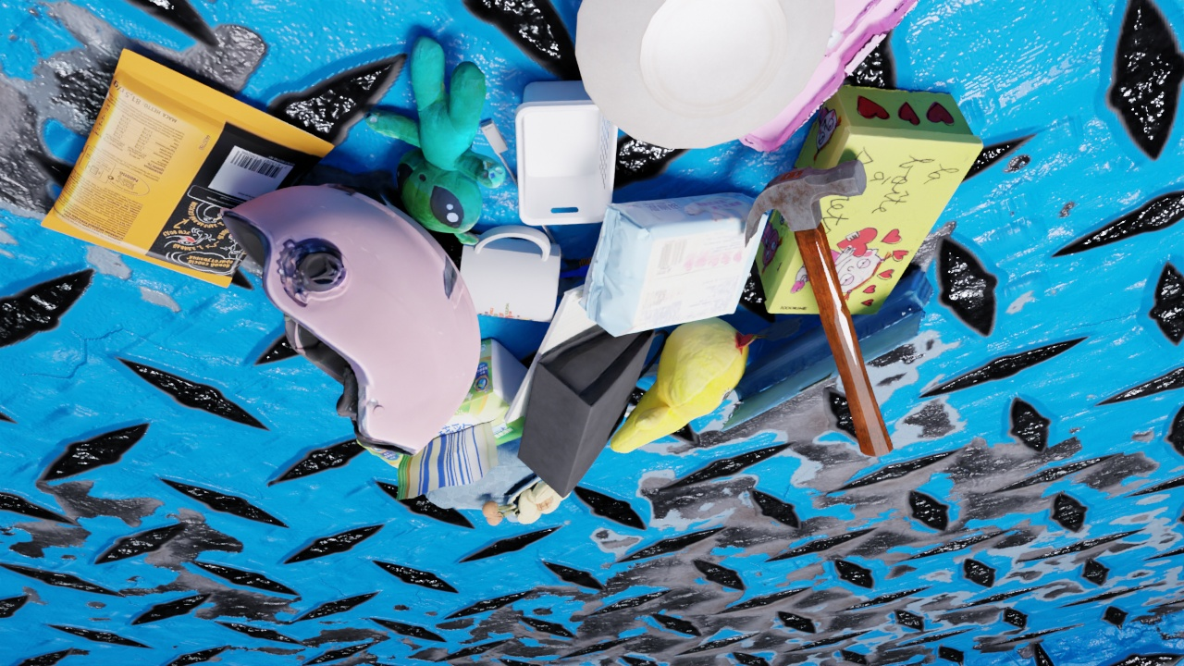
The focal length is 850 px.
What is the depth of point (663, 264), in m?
0.741
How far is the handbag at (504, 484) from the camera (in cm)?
110.3
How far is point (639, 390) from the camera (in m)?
1.036
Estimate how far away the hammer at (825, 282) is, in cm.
76.4
